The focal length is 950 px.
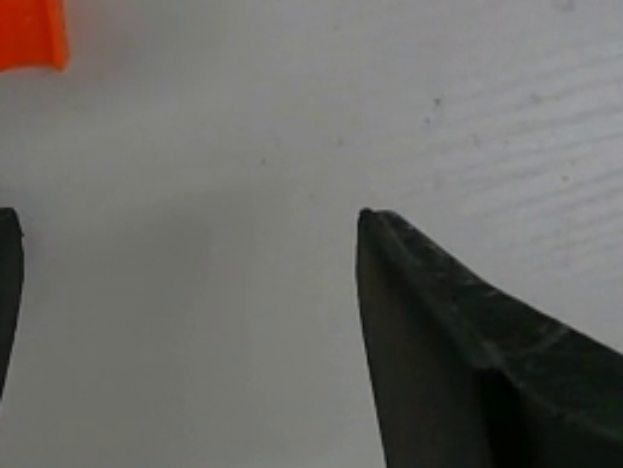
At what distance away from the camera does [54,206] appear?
204mm

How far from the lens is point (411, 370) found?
10.8 cm

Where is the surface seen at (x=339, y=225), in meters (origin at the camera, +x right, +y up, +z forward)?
(0.006, 0.002, 0.212)

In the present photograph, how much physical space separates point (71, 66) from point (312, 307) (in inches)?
3.06

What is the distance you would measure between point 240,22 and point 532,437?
0.136 metres

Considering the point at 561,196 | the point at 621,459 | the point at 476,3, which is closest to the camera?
the point at 621,459

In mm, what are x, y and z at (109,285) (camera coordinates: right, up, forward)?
(-46, -12, 214)

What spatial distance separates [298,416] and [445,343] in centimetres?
14.6

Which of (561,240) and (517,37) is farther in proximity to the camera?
(561,240)

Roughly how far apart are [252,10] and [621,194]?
92mm

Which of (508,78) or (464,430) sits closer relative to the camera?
(464,430)

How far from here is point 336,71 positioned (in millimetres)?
196

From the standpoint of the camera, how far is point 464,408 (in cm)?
8.6

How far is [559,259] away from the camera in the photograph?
22.2 cm

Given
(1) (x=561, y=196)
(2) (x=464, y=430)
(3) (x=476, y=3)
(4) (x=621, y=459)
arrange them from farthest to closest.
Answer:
(1) (x=561, y=196)
(3) (x=476, y=3)
(2) (x=464, y=430)
(4) (x=621, y=459)

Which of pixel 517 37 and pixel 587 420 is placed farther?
pixel 517 37

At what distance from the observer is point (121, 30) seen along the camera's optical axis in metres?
0.187

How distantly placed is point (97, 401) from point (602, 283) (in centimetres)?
12.1

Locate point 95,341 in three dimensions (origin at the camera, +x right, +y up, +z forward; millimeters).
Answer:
(-50, -25, 220)

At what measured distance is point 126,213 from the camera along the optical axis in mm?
206

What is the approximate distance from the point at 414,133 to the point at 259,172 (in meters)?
0.034

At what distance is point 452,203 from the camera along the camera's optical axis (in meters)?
0.213

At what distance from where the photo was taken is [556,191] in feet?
0.701
